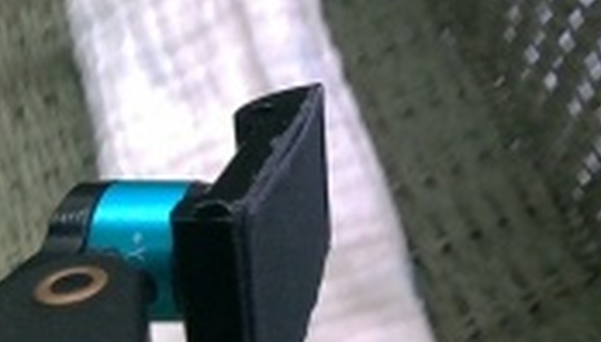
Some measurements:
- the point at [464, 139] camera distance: 0.237m
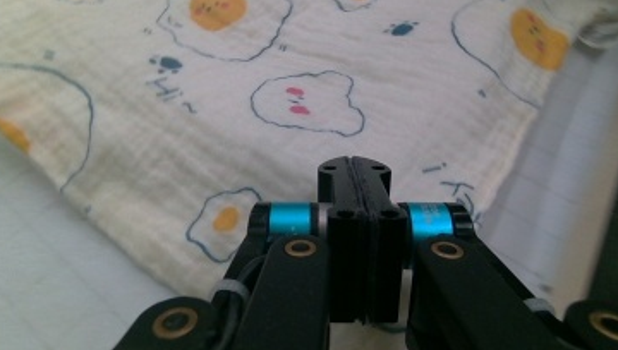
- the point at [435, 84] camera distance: 0.183m
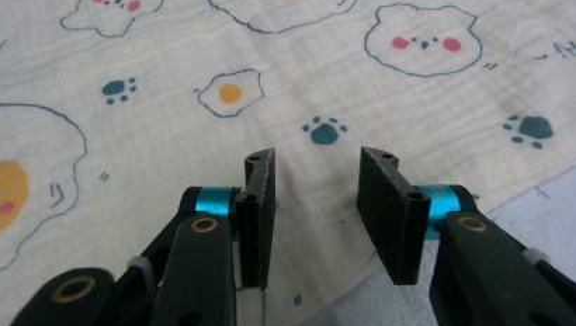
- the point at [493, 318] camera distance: 0.047m
